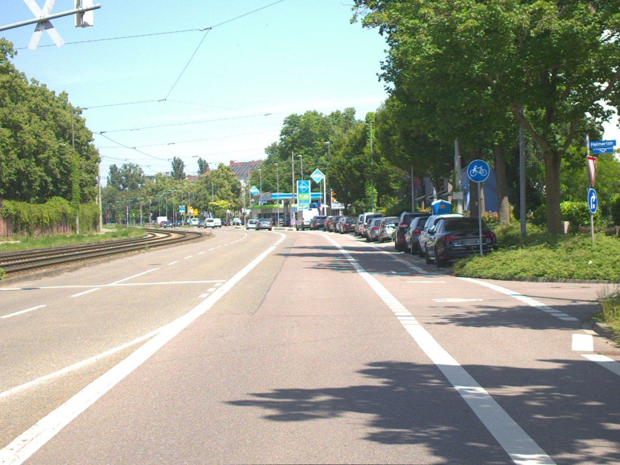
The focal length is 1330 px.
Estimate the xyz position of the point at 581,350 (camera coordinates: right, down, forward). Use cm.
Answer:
(322, 139, 1571)

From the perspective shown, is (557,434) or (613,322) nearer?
(557,434)

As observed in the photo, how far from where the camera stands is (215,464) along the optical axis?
26.8 ft

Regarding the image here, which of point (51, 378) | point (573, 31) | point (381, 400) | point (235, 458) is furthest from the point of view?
point (573, 31)

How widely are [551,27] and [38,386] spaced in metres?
22.7

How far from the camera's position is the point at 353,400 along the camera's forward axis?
11090 mm

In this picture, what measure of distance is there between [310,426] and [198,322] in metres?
9.67

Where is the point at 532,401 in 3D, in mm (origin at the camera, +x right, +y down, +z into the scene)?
(1881, 1418, 11210)

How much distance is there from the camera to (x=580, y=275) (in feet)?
103

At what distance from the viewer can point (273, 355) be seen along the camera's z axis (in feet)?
48.0

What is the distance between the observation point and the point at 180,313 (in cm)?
2110

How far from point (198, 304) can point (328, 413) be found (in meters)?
13.0

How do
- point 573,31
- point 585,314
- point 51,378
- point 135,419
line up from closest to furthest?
point 135,419 < point 51,378 < point 585,314 < point 573,31

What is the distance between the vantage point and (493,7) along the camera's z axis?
34.3 metres

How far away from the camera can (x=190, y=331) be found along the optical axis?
17.7 m

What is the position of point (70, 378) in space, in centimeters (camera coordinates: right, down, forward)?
(-228, 138, 1270)

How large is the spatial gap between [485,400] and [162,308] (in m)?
11.7

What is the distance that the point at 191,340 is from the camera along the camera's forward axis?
16.3 m

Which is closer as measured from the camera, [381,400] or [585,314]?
[381,400]

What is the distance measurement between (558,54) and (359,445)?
26621mm

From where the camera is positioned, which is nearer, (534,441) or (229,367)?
(534,441)

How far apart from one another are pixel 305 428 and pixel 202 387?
2291 mm

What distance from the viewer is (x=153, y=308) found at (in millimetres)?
22194
